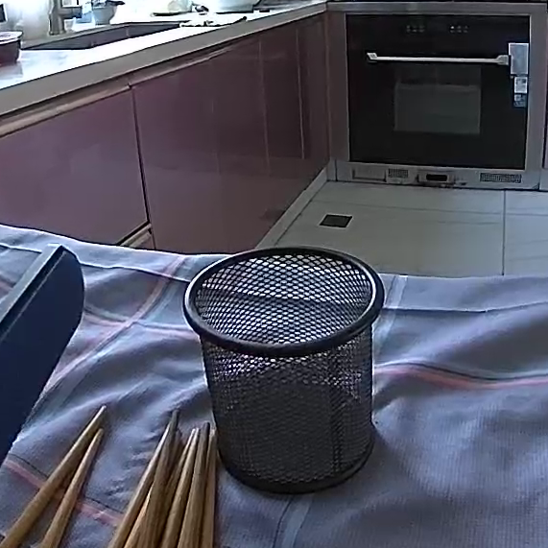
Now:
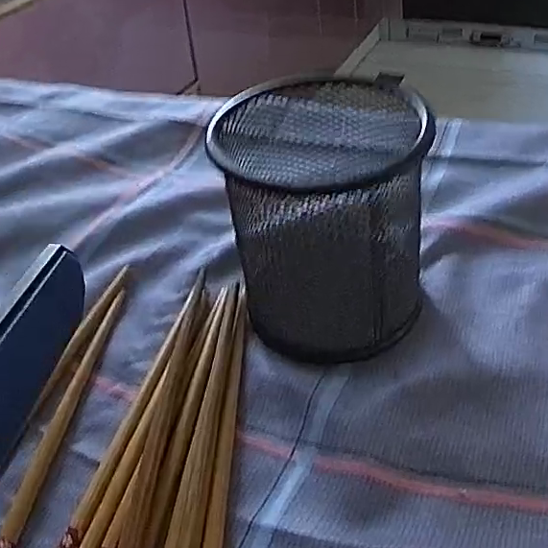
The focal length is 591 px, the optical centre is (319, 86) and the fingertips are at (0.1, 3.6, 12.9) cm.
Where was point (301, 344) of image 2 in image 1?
[268, 477]
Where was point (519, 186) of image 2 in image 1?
[462, 334]
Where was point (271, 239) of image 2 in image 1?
[237, 387]
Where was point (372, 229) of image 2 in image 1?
[329, 378]
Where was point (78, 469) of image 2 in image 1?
out of view
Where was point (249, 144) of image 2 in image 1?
[217, 305]
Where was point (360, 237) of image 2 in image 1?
[318, 385]
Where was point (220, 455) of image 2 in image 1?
out of view
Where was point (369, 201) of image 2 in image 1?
[326, 356]
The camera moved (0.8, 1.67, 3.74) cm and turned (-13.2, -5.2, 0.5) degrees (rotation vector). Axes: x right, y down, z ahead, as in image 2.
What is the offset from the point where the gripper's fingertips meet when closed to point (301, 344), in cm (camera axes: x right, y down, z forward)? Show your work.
Match in image 1: (268, 477)
Lens distortion: too large to triangulate
Depth by eye ≈ 23.2 cm
Right of the camera ≈ -0.7 cm
Down from the camera ≈ 10.9 cm
Offset = (right, down, depth) − fingertips = (-0.7, 10.9, 23.2) − (0.1, 3.6, 12.9) = (-0.8, 7.3, 10.3) cm
Is that point where the fingertips would close? no
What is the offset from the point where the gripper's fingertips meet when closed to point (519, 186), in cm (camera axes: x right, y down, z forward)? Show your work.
Match in image 1: (462, 334)
Lens distortion: too large to triangulate
Depth by eye ≈ 32.4 cm
Right of the camera ≈ 11.6 cm
Down from the camera ≈ 5.8 cm
Offset = (right, down, depth) − fingertips = (11.6, 5.8, 32.4) − (0.1, 3.6, 12.9) = (11.5, 2.2, 19.5) cm
Is that point where the fingertips would close? no
